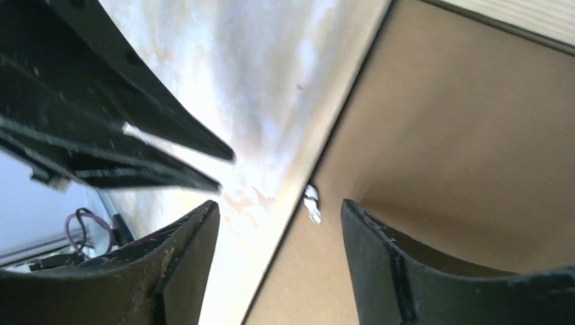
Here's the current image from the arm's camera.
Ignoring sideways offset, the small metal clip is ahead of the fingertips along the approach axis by 28 millimetres.
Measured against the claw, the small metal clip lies right.
